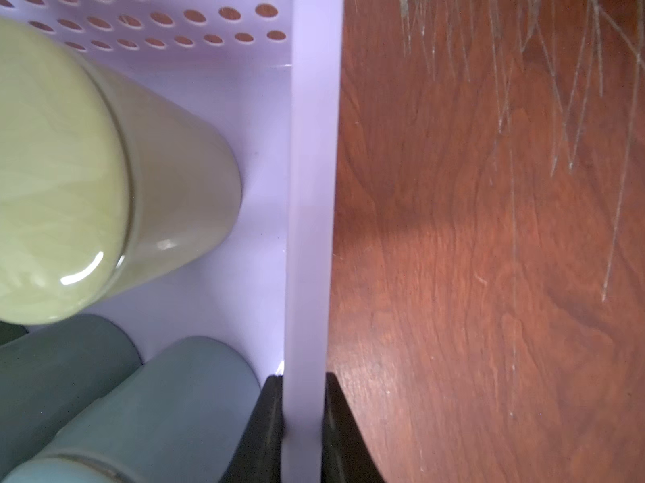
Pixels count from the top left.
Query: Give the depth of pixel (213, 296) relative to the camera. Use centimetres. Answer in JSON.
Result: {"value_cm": 15.5}
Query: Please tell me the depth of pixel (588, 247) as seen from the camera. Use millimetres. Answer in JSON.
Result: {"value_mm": 136}
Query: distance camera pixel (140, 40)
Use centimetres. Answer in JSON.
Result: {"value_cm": 11.8}
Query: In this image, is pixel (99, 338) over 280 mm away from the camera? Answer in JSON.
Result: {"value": false}
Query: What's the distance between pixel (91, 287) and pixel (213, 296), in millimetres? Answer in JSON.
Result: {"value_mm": 89}
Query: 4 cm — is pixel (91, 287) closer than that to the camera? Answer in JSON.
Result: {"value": false}
